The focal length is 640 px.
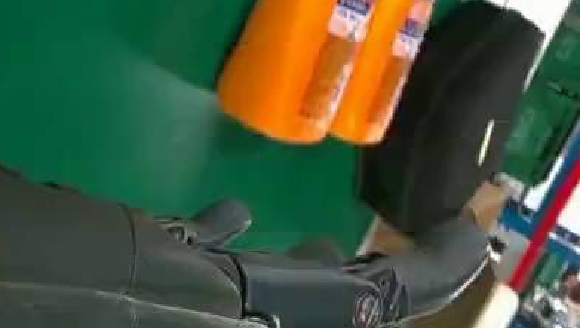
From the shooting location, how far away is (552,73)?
2.501 metres

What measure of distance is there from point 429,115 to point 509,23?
15.0cm

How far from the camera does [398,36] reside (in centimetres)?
48.5

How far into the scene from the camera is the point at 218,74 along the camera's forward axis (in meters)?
0.443

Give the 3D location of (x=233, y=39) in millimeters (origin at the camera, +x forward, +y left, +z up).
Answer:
(434, 38, 85)

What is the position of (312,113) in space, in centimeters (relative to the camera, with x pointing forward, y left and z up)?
(42.7, -1.5, 3.4)

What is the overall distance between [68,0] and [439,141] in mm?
449

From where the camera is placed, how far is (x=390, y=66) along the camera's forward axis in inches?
19.57

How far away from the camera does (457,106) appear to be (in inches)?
25.44

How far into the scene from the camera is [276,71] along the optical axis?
1.327ft

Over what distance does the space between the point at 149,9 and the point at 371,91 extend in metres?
0.203

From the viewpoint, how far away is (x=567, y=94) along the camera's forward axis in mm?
2478

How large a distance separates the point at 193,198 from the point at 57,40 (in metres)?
0.205

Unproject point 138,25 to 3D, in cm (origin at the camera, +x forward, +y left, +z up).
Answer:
(35.9, 8.5, 7.8)

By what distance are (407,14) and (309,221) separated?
29.9cm

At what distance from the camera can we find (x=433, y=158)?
0.688 meters

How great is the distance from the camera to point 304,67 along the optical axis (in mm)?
408
